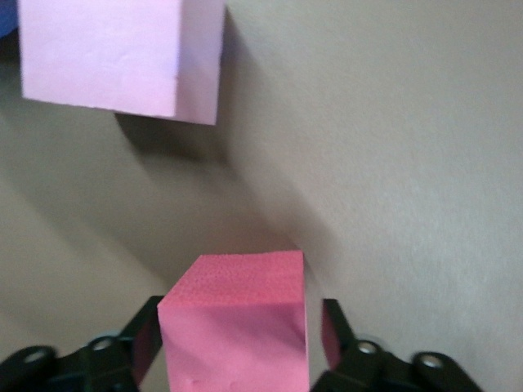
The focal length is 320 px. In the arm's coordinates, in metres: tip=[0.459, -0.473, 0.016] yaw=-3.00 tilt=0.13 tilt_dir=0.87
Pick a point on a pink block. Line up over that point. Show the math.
Pink block: at (231, 316)
Where the gripper would land: (244, 319)
Offset right in the picture: about 0.001 m
Offset up in the picture: about 0.023 m
Picture right, in the arm's axes = (cos(yaw), sin(yaw)) = (cos(-3.00), sin(-3.00)) = (-0.990, -0.141)
Picture up, in the arm's axes = (-sin(yaw), cos(yaw)) = (0.141, -0.990)
Move = offset right * picture right + offset up * picture up = 0.001 * (-0.990, -0.141) + 0.023 * (0.141, -0.990) = (0.002, -0.023) m
Goal = tip + move = (0.459, -0.473) + (0.002, -0.023) = (0.461, -0.496) m
Length of the move = sqrt(0.002^2 + (-0.023)^2) = 0.023 m
Lined up to begin with (within 0.02 m)? 0.023 >= 0.02, so no
